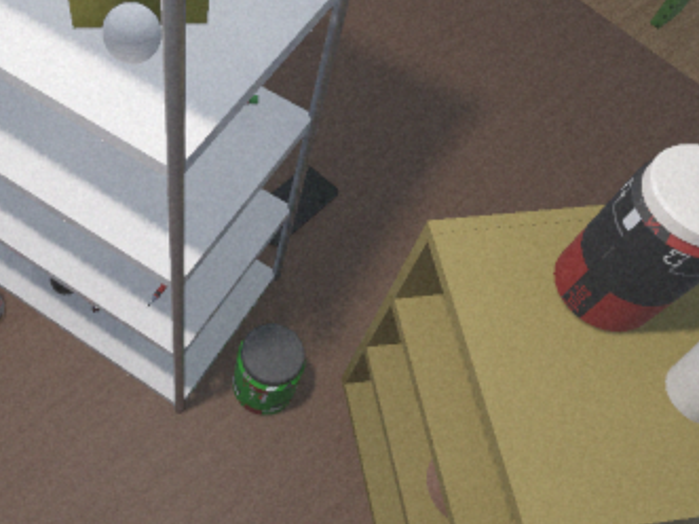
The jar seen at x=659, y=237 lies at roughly 21.0 inches from the camera.
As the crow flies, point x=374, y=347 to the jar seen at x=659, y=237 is 16.3 inches.
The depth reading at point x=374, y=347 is 34.9 inches.
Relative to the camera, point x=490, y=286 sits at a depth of 25.4 inches.
